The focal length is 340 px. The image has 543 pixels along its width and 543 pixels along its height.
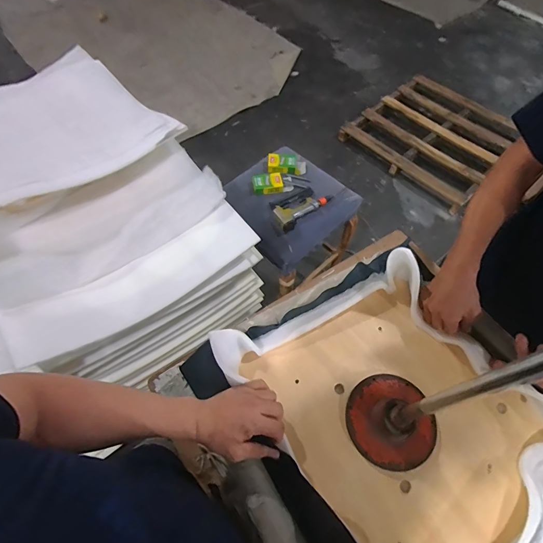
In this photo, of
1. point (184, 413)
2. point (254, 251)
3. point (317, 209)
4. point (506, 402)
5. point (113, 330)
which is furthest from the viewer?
point (317, 209)

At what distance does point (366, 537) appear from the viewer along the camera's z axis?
0.495 meters

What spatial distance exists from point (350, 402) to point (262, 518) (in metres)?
0.217

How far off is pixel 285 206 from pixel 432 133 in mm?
1803

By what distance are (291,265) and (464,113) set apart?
2023 millimetres

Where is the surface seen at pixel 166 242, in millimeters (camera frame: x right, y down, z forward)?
(-273, -75, 892)

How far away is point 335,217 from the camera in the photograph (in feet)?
4.287

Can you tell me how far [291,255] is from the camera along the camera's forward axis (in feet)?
4.074

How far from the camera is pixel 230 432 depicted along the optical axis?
490mm

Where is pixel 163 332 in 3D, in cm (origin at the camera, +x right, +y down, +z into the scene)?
(-30.2, 17.1, 95.8)

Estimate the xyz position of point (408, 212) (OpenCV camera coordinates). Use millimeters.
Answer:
(881, -381, 2200)

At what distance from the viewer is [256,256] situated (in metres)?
0.985

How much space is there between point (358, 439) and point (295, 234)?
797 millimetres

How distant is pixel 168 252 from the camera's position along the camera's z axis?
0.879m

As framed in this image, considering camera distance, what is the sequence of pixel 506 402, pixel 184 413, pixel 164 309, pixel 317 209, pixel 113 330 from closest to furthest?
pixel 184 413
pixel 506 402
pixel 113 330
pixel 164 309
pixel 317 209

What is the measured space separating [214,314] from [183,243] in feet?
0.901

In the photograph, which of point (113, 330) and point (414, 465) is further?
point (113, 330)

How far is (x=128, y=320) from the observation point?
78.7 centimetres

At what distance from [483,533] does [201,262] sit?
2.412 feet

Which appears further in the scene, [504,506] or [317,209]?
[317,209]

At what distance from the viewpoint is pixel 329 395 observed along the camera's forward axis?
1.962 ft

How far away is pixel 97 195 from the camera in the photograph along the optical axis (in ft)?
3.086

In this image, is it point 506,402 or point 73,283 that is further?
point 73,283
